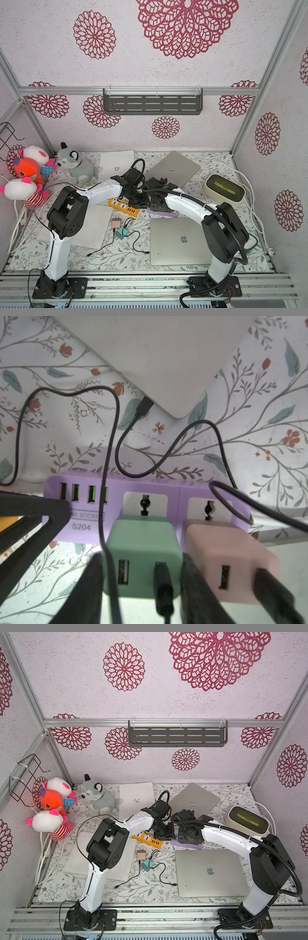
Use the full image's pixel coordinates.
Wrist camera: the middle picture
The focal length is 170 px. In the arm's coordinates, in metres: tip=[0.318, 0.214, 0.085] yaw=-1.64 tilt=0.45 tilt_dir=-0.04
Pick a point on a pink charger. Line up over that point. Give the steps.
Pink charger: at (227, 556)
Where the gripper would land: (142, 565)
Offset right in the picture: about 0.046 m
Offset up in the picture: about 0.006 m
Picture right, in the arm's axes = (cos(yaw), sin(yaw)) = (cos(-1.64), sin(-1.64)) = (-0.069, -0.998)
Picture up, in the arm's axes = (-sin(yaw), cos(yaw)) = (0.998, -0.069)
Move = offset right * picture right + offset up * picture up = 0.046 * (-0.069, -0.998) + 0.006 * (0.998, -0.069) = (0.003, -0.046) m
Target = tip + move = (0.318, 0.214) + (0.003, -0.046) = (0.321, 0.168) m
Length of the move = sqrt(0.003^2 + (-0.046)^2) = 0.046 m
Lined up to begin with (within 0.02 m)? 0.046 >= 0.02, so no
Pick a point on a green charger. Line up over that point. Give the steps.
Green charger: at (142, 542)
Where the gripper would land: (142, 565)
Offset right in the picture: about -0.001 m
Offset up in the picture: about 0.014 m
Picture right, in the arm's axes = (cos(yaw), sin(yaw)) = (cos(-1.64), sin(-1.64)) = (-0.069, -0.998)
Picture up, in the arm's axes = (-sin(yaw), cos(yaw)) = (0.998, -0.069)
Move = offset right * picture right + offset up * picture up = -0.001 * (-0.069, -0.998) + 0.014 * (0.998, -0.069) = (0.014, 0.000) m
Target = tip + move = (0.318, 0.214) + (0.014, 0.000) = (0.332, 0.214) m
Length of the move = sqrt(0.014^2 + 0.000^2) = 0.014 m
Lined up to begin with (within 0.02 m)? 0.014 < 0.02, so yes
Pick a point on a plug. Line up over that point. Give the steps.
Plug: at (144, 408)
Where the gripper would land: (142, 565)
Offset right in the picture: about -0.001 m
Offset up in the picture: about 0.098 m
Picture right, in the arm's axes = (cos(yaw), sin(yaw)) = (cos(-1.64), sin(-1.64)) = (-0.069, -0.998)
Picture up, in the arm's axes = (-sin(yaw), cos(yaw)) = (0.998, -0.069)
Move = offset right * picture right + offset up * picture up = -0.001 * (-0.069, -0.998) + 0.098 * (0.998, -0.069) = (0.098, -0.006) m
Target = tip + move = (0.318, 0.214) + (0.098, -0.006) = (0.416, 0.208) m
Length of the move = sqrt(0.098^2 + (-0.006)^2) = 0.098 m
Lined up to begin with (within 0.02 m)? 0.098 >= 0.02, so no
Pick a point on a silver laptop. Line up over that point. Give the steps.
Silver laptop: at (158, 356)
Where the gripper would land: (142, 565)
Offset right in the picture: about 0.011 m
Offset up in the picture: about 0.139 m
Picture right, in the arm's axes = (cos(yaw), sin(yaw)) = (cos(-1.64), sin(-1.64)) = (-0.069, -0.998)
Picture up, in the arm's axes = (-sin(yaw), cos(yaw)) = (0.998, -0.069)
Move = offset right * picture right + offset up * picture up = 0.011 * (-0.069, -0.998) + 0.139 * (0.998, -0.069) = (0.138, -0.021) m
Target = tip + move = (0.318, 0.214) + (0.138, -0.021) = (0.456, 0.193) m
Length of the move = sqrt(0.138^2 + (-0.021)^2) = 0.140 m
Lined up to begin with (within 0.02 m)? 0.140 >= 0.02, so no
